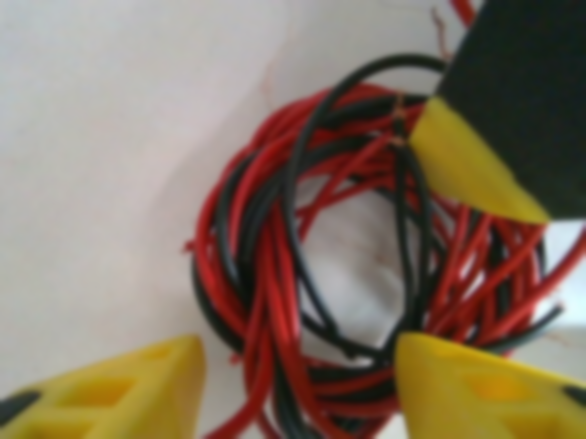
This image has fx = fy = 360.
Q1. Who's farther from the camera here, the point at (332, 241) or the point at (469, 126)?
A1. The point at (332, 241).

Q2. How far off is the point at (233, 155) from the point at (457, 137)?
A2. 8.0cm.

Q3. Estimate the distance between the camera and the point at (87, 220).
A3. 12.4cm.

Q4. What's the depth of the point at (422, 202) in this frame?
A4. 10.1cm.

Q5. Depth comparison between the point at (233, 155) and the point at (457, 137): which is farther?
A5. The point at (233, 155).

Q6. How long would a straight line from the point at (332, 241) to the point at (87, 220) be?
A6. 8.7cm.

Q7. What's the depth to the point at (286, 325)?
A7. 8.8cm.

